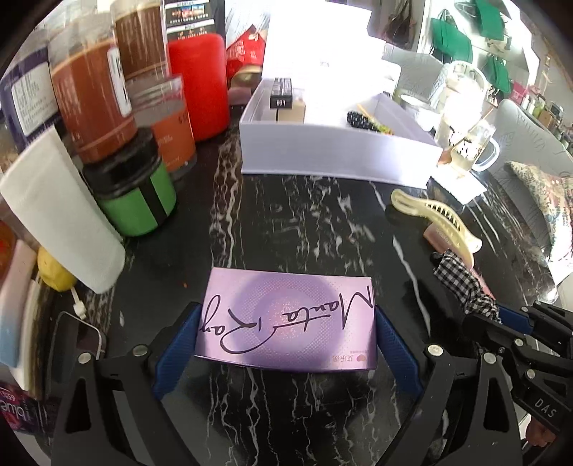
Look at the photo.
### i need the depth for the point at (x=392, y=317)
around 9.3 centimetres

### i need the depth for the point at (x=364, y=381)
around 11.2 centimetres

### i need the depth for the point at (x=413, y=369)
around 6.1 centimetres

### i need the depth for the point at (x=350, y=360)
around 9.0 centimetres

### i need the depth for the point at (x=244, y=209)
around 19.3 centimetres

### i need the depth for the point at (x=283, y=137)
around 19.2 centimetres

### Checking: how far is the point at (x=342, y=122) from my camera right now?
around 31.4 centimetres

